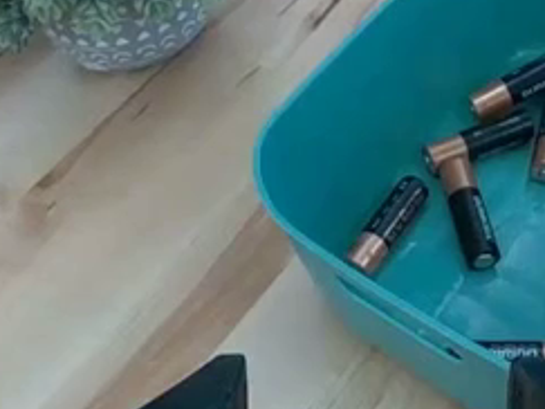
- How much more distant from the viewpoint is point (x=93, y=86) than point (x=384, y=261) (centimeters)? No need to be exact.
- ~10 cm
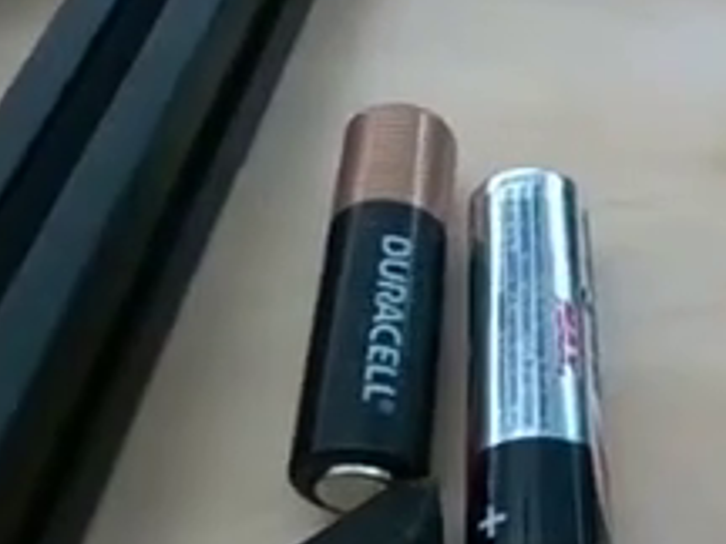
- How much more distant from the viewpoint is point (x=452, y=35) than point (x=566, y=444) (centimeters)? No need to be exact.
- ~6 cm
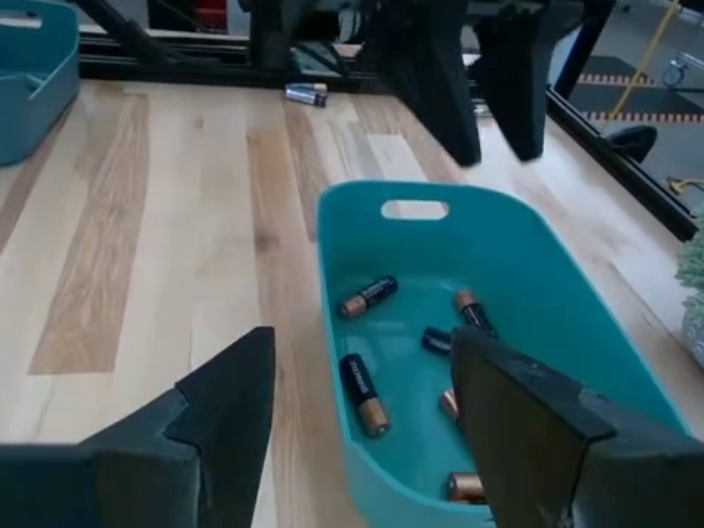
- How much more distant from the viewpoint is point (x=403, y=315) than point (x=17, y=432) (centimeters)? No need to be exact.
- ~11 cm
